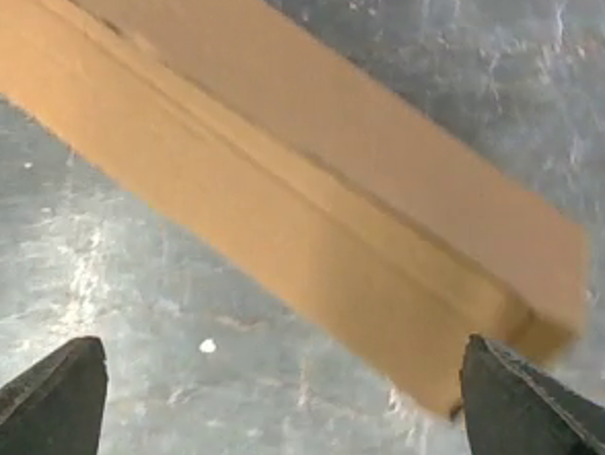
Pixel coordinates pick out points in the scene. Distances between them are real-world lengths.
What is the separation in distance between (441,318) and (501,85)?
219 mm

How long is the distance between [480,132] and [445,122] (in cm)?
1.9

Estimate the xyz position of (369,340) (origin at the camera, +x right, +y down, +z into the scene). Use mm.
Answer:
(20, 34, 239)

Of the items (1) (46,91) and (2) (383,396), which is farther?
(2) (383,396)

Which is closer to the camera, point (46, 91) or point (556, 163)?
point (46, 91)

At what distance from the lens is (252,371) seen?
1.384 feet

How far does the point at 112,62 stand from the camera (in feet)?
0.794

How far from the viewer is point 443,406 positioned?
0.237 meters

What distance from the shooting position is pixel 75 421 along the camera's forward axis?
0.129 m

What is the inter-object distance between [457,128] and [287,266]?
0.687 feet

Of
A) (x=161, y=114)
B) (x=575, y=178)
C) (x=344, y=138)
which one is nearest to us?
(x=344, y=138)

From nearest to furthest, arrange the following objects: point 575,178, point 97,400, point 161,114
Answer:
point 97,400 → point 161,114 → point 575,178

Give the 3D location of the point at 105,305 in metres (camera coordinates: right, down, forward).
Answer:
(-0.105, 0.042, 0.426)

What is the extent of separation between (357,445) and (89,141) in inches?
9.54

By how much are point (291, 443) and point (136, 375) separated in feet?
0.293

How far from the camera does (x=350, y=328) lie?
239 millimetres

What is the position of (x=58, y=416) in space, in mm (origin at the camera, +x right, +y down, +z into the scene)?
(-37, 29, 120)

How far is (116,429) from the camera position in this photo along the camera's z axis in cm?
42.4

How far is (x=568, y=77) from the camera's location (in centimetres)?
42.0

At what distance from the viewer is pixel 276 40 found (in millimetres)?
229

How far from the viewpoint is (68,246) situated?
1.405 ft

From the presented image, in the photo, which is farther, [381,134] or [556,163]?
[556,163]

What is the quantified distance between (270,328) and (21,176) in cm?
15.7
